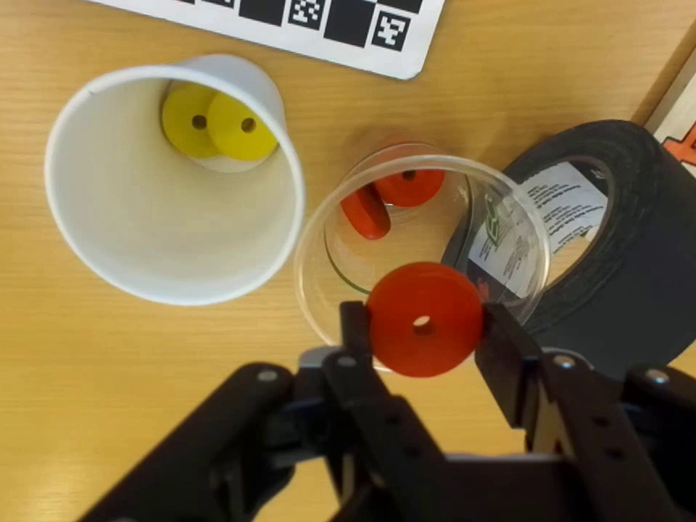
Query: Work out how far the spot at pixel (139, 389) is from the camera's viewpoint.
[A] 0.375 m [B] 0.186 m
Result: [A] 0.375 m
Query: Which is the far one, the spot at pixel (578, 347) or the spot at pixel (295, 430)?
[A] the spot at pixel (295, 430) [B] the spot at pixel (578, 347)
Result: [B] the spot at pixel (578, 347)
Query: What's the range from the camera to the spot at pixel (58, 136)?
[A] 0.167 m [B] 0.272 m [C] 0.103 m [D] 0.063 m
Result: [A] 0.167 m
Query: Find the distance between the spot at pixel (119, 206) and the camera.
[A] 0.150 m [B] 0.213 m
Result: [B] 0.213 m
